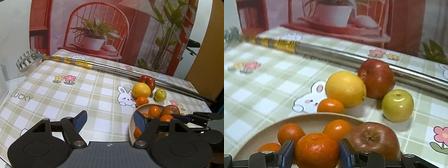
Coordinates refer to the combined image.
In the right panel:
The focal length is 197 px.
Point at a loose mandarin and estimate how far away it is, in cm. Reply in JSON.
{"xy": [331, 106], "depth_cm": 26.5}
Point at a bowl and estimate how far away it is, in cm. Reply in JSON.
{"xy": [263, 134], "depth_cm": 23.4}
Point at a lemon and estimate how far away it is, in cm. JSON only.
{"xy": [346, 89], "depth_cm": 27.3}
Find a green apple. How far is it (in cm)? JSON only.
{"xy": [398, 106], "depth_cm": 25.0}
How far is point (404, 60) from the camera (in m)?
0.429
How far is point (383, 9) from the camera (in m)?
0.598
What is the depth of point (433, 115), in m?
0.274
